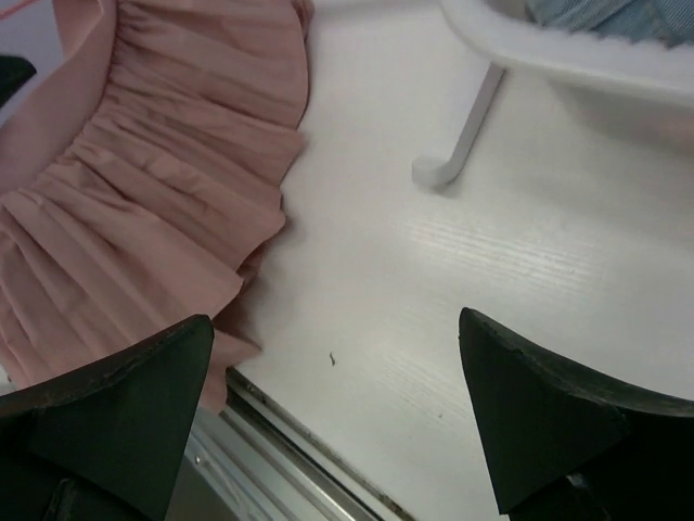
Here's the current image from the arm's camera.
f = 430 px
Q1. State whether the laundry basket at (630, 89) appears to the left or right of the gripper in the photo.
(1) left
(2) right
A1. (2) right

Q2. in the photo, which way should the gripper shift sideways to get out of the way of the blue garment at (666, 21)?
(1) right
(2) left
A2. (2) left

